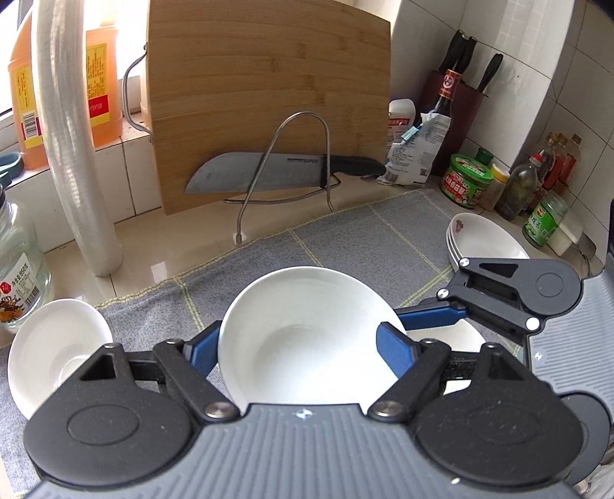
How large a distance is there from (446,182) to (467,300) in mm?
468

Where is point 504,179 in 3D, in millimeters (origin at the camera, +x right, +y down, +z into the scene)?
(430, -169, 491)

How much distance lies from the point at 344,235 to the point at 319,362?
23.9cm

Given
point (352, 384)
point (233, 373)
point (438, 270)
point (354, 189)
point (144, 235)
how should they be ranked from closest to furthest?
point (233, 373)
point (352, 384)
point (144, 235)
point (438, 270)
point (354, 189)

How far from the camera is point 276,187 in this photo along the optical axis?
334 mm

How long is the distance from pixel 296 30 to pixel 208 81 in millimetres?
127

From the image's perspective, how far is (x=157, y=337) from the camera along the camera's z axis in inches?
9.00

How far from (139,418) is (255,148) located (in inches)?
11.41

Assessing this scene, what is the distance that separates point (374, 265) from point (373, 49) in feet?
1.03

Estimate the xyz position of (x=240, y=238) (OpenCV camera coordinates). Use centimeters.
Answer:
(-7.4, -2.2, 32.8)

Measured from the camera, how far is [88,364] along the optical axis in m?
0.07

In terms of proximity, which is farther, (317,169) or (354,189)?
(354,189)

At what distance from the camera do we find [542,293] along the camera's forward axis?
0.11 meters

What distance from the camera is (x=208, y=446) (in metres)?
0.04

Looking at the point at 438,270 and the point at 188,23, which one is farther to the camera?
the point at 438,270

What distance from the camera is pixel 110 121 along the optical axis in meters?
0.24

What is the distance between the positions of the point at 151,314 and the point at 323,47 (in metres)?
0.36

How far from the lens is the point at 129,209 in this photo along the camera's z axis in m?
0.32

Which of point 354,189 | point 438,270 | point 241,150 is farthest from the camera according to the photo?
point 354,189

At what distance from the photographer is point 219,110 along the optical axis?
0.25 m

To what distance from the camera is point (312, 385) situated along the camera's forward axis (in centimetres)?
15.0

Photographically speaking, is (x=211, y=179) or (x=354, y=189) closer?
(x=211, y=179)

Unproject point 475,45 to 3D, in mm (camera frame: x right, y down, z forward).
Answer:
(378, -468, 415)
